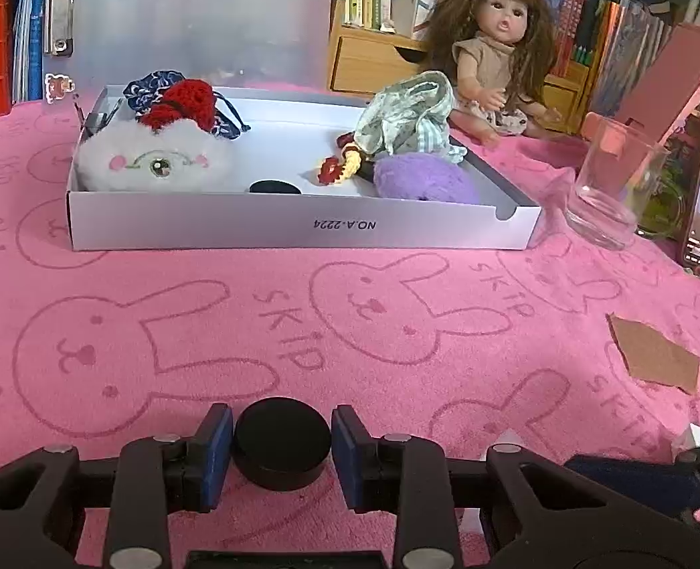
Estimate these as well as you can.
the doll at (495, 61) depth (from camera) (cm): 56.7
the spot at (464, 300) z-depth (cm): 27.0
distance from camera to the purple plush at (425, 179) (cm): 32.1
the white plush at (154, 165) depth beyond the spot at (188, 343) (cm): 4.3
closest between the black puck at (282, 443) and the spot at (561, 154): black puck at (282, 443)
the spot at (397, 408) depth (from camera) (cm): 19.6
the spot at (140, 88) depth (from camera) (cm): 35.5
